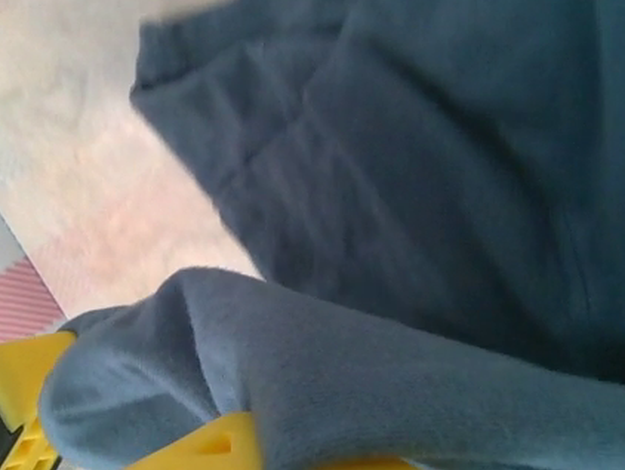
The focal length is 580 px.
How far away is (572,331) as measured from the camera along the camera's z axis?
20.2cm

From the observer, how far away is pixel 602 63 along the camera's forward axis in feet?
0.512

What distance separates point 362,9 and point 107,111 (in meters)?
0.196

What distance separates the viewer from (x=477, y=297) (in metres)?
0.219

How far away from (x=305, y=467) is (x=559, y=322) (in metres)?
0.156

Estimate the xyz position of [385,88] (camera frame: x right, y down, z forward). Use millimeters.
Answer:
(25, -51, 204)

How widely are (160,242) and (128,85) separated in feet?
0.380

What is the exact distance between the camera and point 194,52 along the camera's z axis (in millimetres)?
255

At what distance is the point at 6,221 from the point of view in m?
0.587

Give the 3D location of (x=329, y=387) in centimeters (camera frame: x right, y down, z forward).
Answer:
(0.2, 2.0, 7.8)

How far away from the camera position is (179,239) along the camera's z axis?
36.2 cm

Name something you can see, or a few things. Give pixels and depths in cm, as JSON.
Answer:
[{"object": "blue t-shirt", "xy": [489, 123], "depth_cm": 18.6}]

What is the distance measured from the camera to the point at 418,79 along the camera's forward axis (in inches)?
7.63

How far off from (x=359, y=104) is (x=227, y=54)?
0.220 ft

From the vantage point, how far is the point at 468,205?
20.6 centimetres

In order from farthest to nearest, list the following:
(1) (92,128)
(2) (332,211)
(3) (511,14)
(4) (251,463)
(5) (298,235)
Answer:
1. (1) (92,128)
2. (5) (298,235)
3. (2) (332,211)
4. (3) (511,14)
5. (4) (251,463)

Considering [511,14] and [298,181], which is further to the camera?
[298,181]

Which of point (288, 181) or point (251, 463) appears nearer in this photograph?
point (251, 463)
